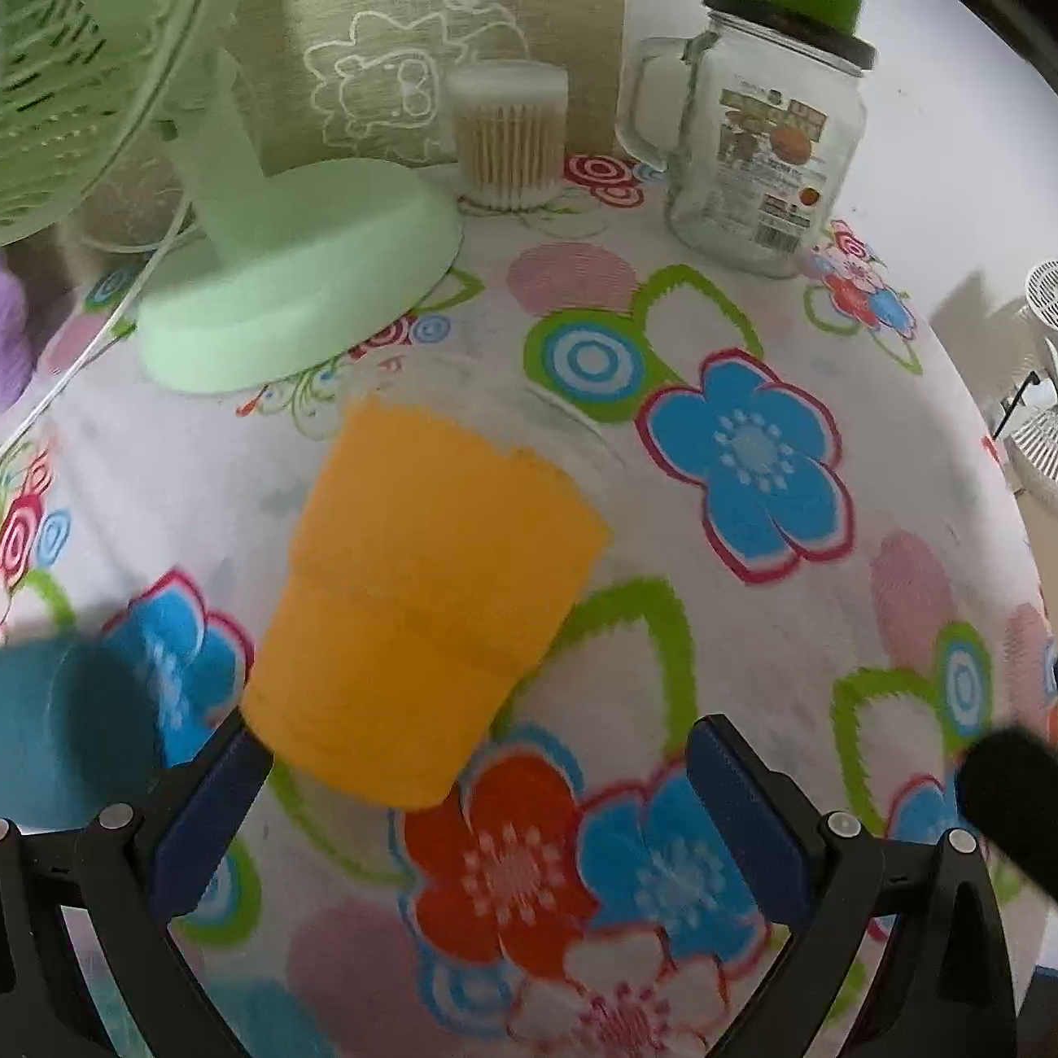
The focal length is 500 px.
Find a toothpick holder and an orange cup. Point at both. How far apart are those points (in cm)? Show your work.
Toothpick holder: pixel (513, 139), depth ≈ 17.0 cm
Orange cup: pixel (423, 603), depth ≈ 9.0 cm
Difference across the image ≈ 20.7 cm
Depth difference = 17.0 - 9.0 = 8.0 cm
Straight-line distance = sqrt(difference across the image^2 + depth difference^2) = sqrt(20.7^2 + 8.0^2) = 22.2 cm
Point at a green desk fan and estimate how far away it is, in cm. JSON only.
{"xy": [277, 245], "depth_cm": 17.6}
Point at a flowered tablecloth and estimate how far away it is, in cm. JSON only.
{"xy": [757, 570], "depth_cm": 14.0}
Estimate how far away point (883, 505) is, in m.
0.143
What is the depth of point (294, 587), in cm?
9.6
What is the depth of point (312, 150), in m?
0.212
